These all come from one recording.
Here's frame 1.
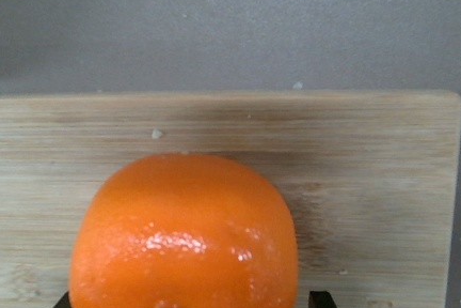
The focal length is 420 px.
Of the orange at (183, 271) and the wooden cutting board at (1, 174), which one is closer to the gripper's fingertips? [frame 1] the orange
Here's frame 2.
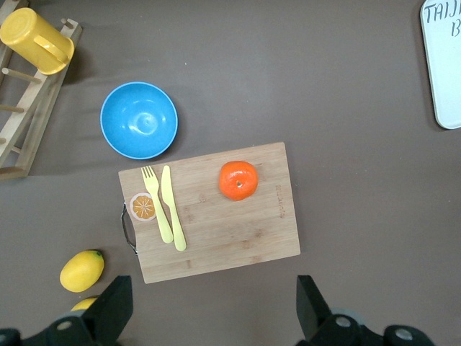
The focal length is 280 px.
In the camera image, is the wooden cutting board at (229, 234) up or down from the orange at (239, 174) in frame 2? down
